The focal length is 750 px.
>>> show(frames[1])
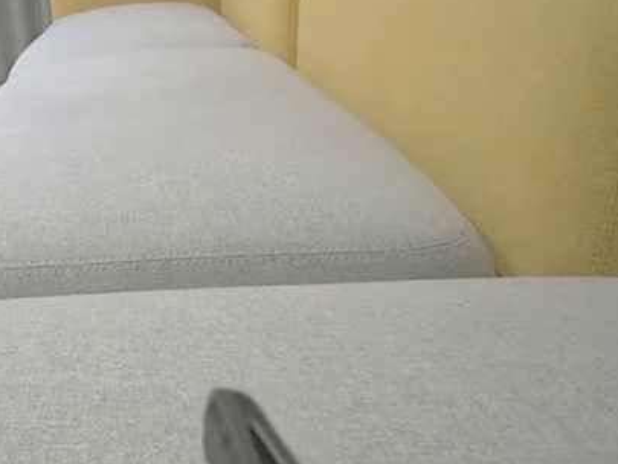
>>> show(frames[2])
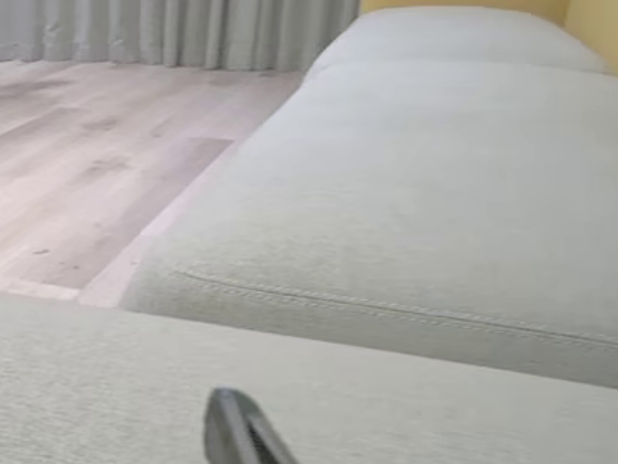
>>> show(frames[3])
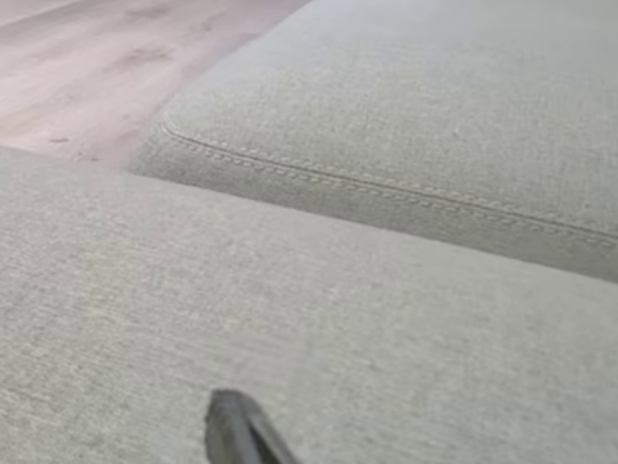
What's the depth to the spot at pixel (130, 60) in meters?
around 1.900 metres
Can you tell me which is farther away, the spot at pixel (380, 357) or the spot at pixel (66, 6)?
the spot at pixel (66, 6)
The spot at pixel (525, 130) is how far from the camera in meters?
around 0.490 metres
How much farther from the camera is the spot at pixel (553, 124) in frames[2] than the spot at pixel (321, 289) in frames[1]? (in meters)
0.522 metres
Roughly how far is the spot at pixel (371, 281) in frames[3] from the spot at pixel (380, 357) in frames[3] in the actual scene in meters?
around 0.049 metres
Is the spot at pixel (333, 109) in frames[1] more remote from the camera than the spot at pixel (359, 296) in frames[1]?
yes
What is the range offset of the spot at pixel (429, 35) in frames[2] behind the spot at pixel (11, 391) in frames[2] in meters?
around 1.608 metres
